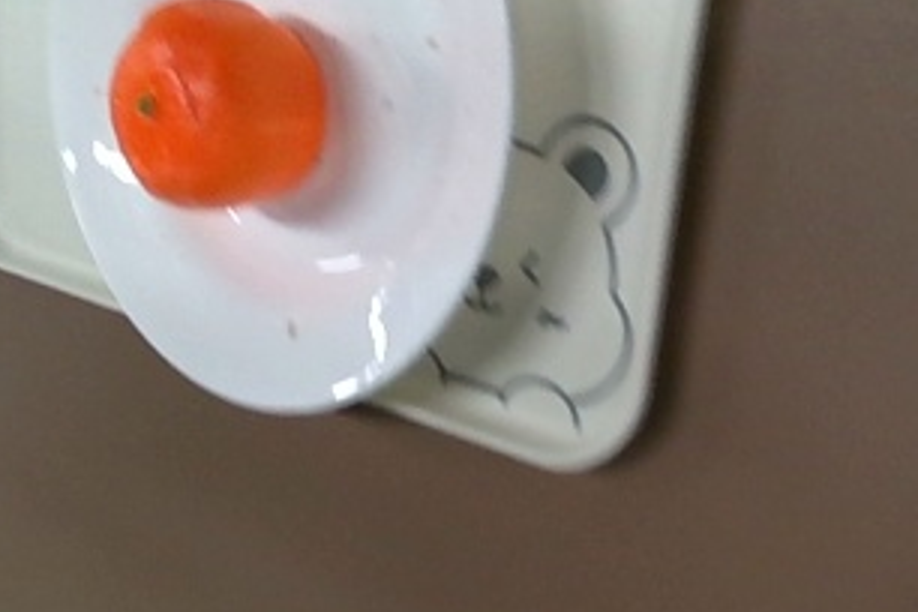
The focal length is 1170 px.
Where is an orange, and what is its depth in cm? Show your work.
Location: (214, 85)
Endpoints: (112, 100), (325, 100)
Apparent size = 325 − 112 = 213 px
Physical size ≈ 7.3 cm
Depth = focal length × physical size ÷ apparent size = 1170 × 7.3 ÷ 213 = 40.1 cm
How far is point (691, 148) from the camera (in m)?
0.35
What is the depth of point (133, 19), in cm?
45.4
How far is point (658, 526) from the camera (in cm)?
37.5
